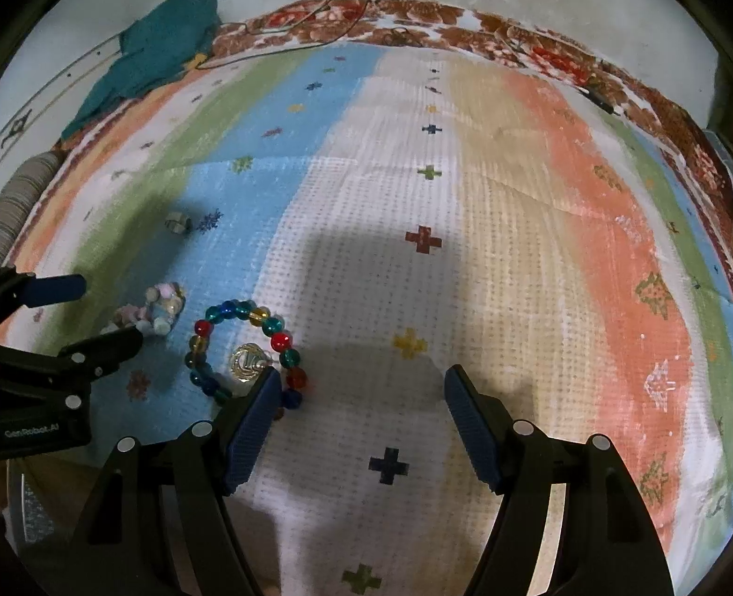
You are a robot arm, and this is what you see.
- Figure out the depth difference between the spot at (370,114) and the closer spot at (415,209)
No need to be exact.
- Just about 6 centimetres.
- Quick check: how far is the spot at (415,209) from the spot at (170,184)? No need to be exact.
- That's roughly 21 centimetres.
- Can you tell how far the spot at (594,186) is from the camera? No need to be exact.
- 19 centimetres or so.
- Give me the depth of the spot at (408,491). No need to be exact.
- Somewhere near 10 centimetres.
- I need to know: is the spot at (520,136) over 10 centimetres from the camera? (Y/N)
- Y.
